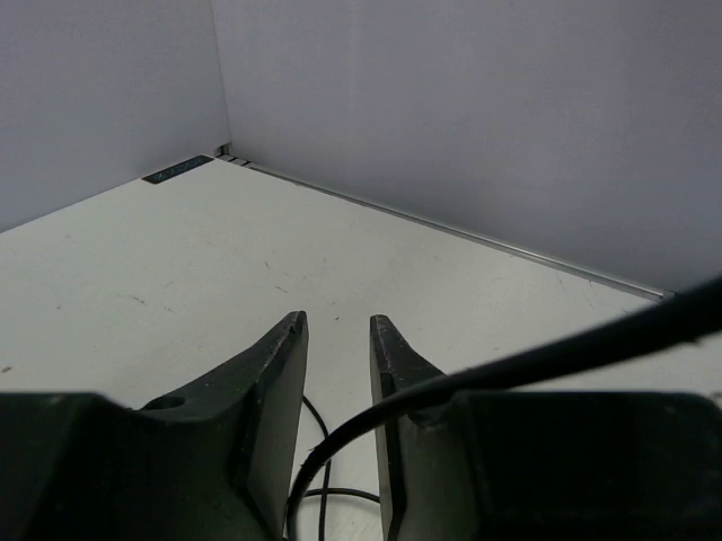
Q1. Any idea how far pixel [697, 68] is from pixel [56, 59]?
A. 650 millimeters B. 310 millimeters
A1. A

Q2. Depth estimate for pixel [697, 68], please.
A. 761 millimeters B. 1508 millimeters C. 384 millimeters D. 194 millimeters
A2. C

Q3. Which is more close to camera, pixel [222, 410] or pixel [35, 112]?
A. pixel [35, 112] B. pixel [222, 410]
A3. B

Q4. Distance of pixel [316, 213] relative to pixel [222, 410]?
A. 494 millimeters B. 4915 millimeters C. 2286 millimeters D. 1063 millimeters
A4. A

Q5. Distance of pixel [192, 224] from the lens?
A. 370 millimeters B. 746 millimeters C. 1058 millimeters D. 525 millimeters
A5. D

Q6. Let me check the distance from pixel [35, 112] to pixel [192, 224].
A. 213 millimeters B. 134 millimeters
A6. A

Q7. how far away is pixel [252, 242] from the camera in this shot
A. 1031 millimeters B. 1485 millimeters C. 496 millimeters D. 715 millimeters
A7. C

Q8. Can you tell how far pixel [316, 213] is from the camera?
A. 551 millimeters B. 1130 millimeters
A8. A

